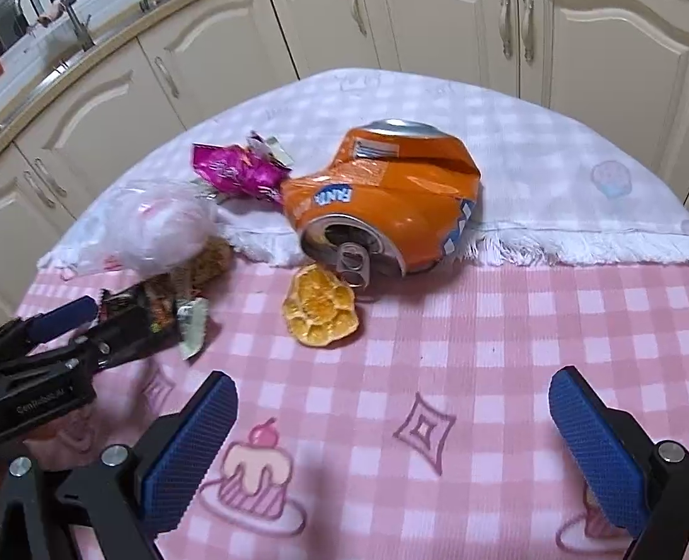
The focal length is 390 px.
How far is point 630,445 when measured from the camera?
65 mm

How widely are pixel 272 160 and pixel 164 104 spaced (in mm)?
959

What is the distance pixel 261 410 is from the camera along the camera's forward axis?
6.76 inches

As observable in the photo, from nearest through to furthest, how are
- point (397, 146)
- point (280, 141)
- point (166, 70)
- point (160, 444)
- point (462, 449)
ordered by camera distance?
point (160, 444)
point (462, 449)
point (397, 146)
point (280, 141)
point (166, 70)

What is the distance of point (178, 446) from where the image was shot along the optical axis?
0.08 metres

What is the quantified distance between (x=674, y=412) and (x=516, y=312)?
0.287ft

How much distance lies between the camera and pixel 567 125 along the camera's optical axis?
218 mm

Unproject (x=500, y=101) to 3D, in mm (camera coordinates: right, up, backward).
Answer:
(113, 133, -251)

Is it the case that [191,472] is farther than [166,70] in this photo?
No

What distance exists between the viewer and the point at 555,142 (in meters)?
0.21

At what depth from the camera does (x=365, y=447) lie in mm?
149

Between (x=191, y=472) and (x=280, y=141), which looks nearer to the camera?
(x=191, y=472)

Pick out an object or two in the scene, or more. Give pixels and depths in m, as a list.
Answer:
- crushed orange can [384,202]: 0.155 m
- pink checked cloth [454,378]: 0.155 m
- magenta wrapper [233,169]: 0.235 m
- orange peel [322,306]: 0.184 m
- white fringed cloth [580,246]: 0.167 m

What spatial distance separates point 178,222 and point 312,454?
130 mm

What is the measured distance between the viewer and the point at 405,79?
300 mm

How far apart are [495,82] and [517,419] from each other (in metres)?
0.79

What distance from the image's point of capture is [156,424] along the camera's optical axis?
8.9cm

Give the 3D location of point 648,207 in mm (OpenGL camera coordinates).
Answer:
(167, 39, -164)
